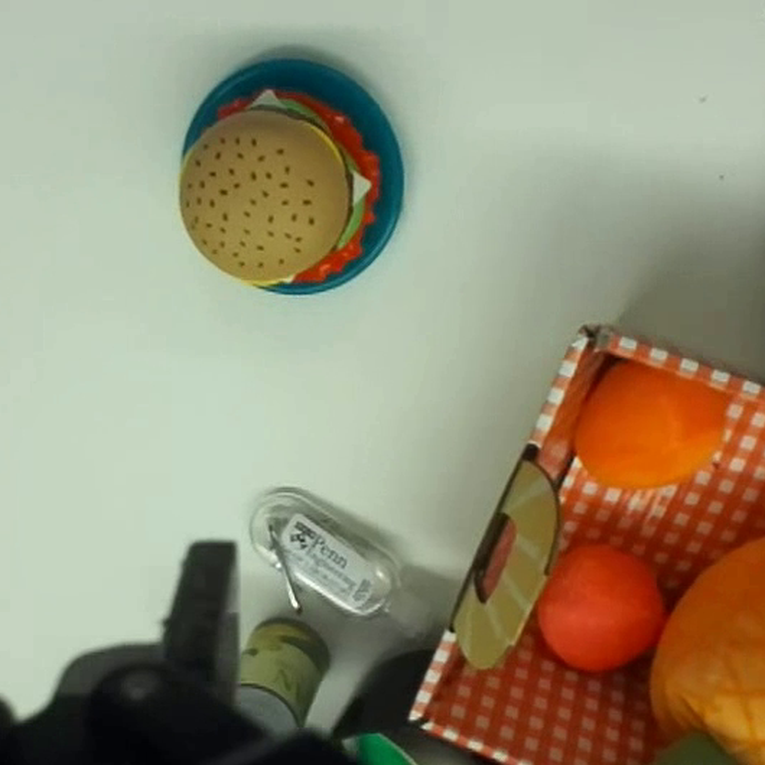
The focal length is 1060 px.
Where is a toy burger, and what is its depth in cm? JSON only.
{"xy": [293, 181], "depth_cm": 39.8}
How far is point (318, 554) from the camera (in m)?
0.510
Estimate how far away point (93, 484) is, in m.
0.548
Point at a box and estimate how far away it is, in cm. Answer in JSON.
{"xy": [557, 722], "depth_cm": 44.3}
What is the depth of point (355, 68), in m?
0.438
